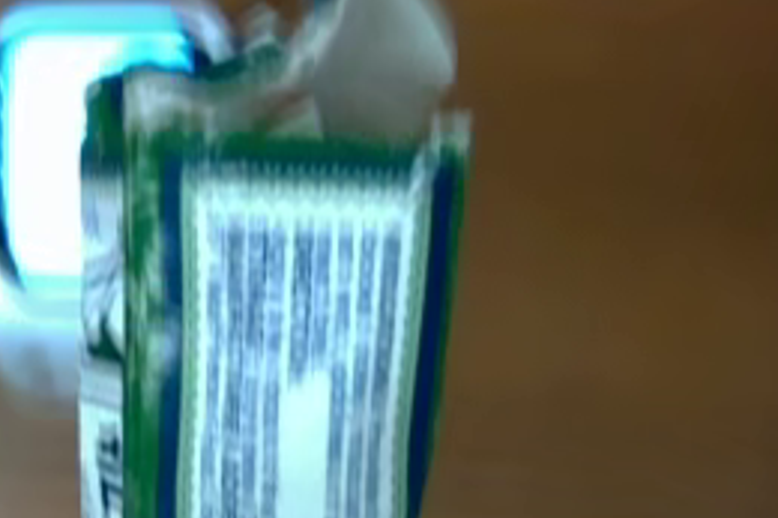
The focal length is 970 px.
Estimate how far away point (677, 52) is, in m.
0.383
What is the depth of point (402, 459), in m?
0.074
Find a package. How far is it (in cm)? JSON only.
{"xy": [288, 154], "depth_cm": 6.7}
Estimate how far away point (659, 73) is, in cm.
38.1
